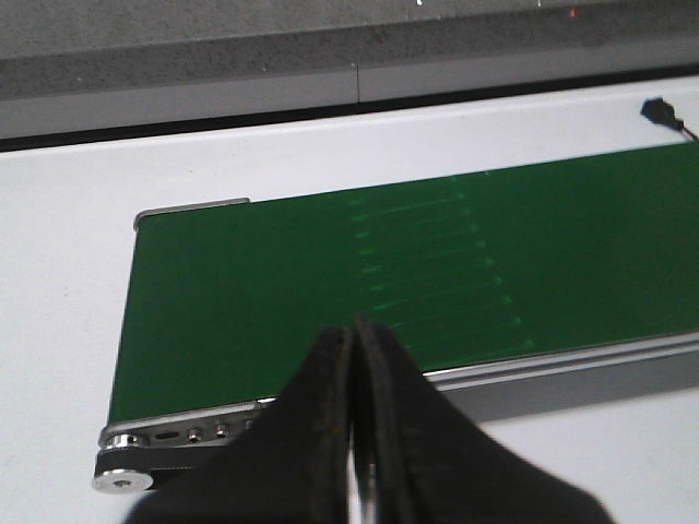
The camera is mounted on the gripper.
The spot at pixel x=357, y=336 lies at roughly 110 mm from the camera.
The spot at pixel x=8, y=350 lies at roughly 381 mm from the camera.
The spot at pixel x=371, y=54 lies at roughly 520 mm from the camera.
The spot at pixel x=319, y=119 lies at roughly 558 mm from the camera.
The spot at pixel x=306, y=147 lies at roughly 527 mm from the camera.
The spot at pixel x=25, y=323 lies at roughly 397 mm from the camera.
